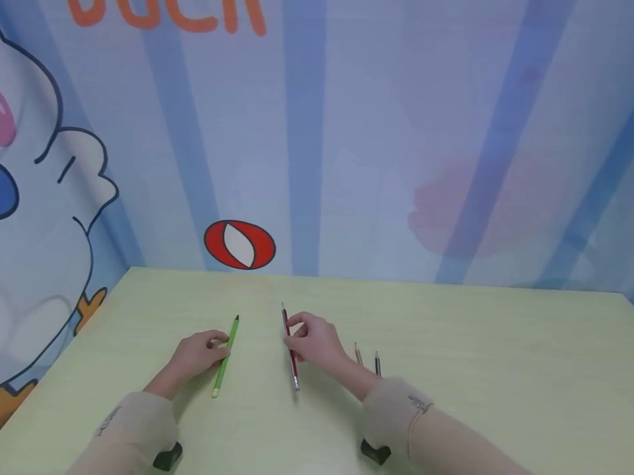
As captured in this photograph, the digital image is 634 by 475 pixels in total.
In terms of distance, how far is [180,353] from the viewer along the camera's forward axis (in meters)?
0.467

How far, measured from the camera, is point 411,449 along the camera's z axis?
35.2 centimetres

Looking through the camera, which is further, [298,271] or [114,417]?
[298,271]

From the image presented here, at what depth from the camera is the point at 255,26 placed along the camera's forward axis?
423 millimetres

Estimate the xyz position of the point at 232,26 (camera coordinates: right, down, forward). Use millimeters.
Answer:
(-106, -292, 424)

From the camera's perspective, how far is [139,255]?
0.698 m

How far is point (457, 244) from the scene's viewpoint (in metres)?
0.634

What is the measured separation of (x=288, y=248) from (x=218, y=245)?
138 millimetres

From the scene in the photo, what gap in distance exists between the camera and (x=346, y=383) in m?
0.423

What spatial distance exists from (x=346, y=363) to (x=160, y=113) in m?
0.476

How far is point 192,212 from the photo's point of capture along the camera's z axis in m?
0.617

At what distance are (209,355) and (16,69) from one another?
1.618ft

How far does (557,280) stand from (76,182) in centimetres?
90.0

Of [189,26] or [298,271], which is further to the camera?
[298,271]

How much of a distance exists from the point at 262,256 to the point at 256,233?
0.199 feet

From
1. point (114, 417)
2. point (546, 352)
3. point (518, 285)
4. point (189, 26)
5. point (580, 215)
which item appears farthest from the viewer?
point (518, 285)

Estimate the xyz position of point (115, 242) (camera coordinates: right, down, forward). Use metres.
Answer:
(-0.399, 0.012, 0.656)

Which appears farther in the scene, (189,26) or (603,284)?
(603,284)

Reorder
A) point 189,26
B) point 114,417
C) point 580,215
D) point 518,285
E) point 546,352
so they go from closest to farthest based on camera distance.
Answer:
point 114,417 < point 189,26 < point 546,352 < point 580,215 < point 518,285

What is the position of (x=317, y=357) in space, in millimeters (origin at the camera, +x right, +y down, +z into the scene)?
(0, 174, 446)

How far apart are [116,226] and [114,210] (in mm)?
37

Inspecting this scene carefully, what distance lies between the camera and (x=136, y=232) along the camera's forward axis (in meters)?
0.664

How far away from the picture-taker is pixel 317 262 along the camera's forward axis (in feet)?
2.251
